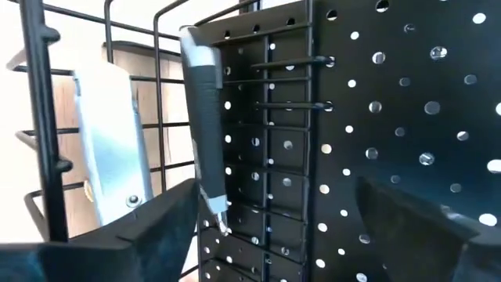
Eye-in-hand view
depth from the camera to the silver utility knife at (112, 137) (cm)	12
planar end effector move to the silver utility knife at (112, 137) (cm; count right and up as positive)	[-8, 1]
